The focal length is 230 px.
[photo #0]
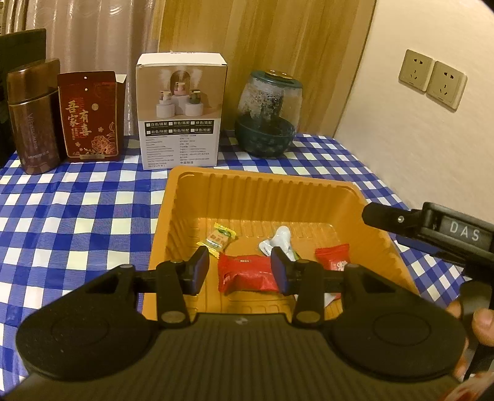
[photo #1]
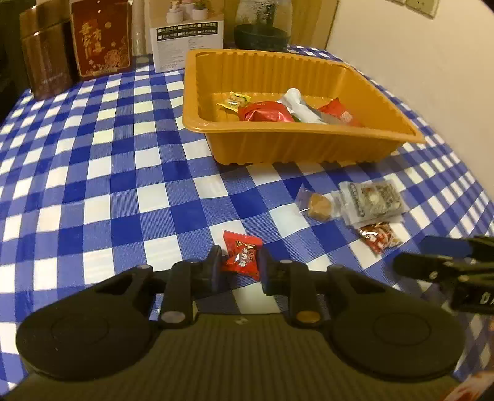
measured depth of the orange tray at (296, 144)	0.208 meters
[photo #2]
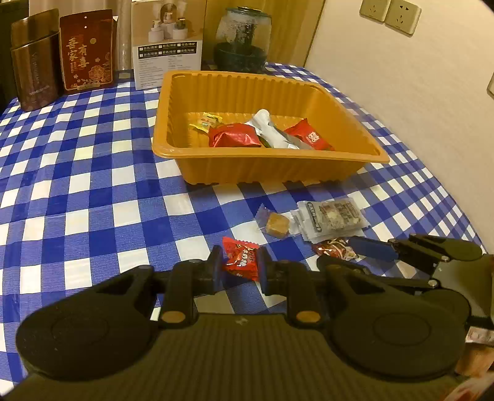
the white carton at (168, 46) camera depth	0.344 meters
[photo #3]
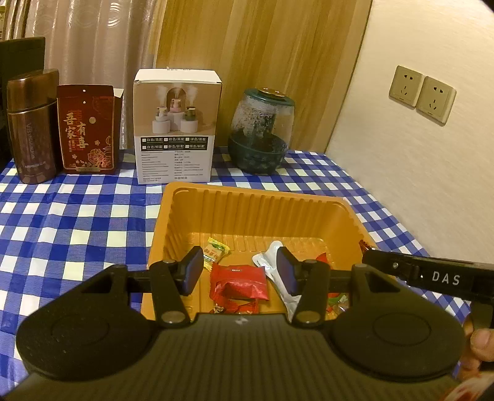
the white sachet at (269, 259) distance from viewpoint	0.276 meters
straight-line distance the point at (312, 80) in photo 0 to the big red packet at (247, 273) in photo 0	0.494 meters
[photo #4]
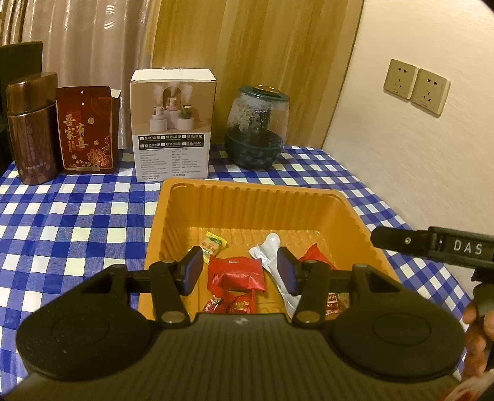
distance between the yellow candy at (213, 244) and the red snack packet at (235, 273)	0.060 meters
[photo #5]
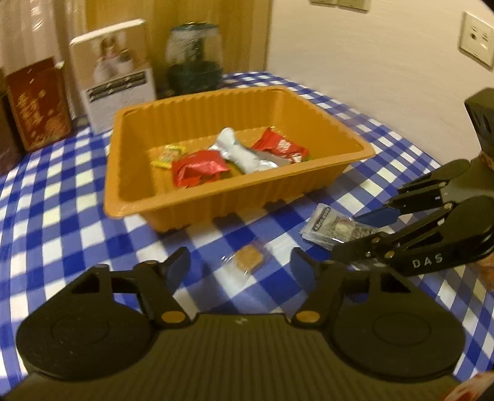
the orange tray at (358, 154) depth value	0.219 meters
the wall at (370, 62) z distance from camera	0.392 meters
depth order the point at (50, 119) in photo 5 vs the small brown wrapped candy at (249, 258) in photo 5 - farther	the point at (50, 119) in photo 5
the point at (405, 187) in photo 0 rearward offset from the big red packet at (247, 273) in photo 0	0.213 meters
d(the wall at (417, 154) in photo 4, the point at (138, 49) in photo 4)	1.307 meters
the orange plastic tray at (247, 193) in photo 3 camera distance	0.309 meters
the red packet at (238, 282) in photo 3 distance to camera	0.233 meters
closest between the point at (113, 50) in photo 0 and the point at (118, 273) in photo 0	the point at (118, 273) in photo 0
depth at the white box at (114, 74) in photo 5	0.310 meters
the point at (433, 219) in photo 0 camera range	0.110 meters
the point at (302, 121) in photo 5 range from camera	0.321 meters
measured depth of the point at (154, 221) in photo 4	0.231 meters
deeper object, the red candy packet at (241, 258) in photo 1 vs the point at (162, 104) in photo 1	the point at (162, 104) in photo 1
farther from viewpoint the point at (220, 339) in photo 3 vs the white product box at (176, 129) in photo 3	the white product box at (176, 129) in photo 3
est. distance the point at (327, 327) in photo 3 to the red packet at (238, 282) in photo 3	0.188 meters
